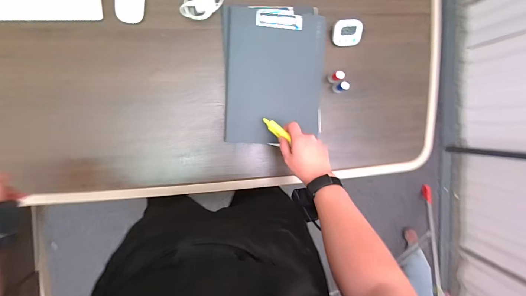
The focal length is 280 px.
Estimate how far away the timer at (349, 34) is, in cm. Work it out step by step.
Edge pixels: (331, 32), (362, 32)
Physical span: about 7.8 cm
Span in the image = 362 - 331 = 31 px
Depth = focal length * physical span / span in the image = 280 * 7.8 / 31 = 70.5 cm
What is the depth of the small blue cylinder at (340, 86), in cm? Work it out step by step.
Edge pixels: (331, 89), (349, 84)
Physical span: about 4.7 cm
Span in the image = sqrt((349 - 331)^2 + (89 - 84)^2) = 19 px
Depth = focal length * physical span / span in the image = 280 * 4.7 / 19 = 69.3 cm
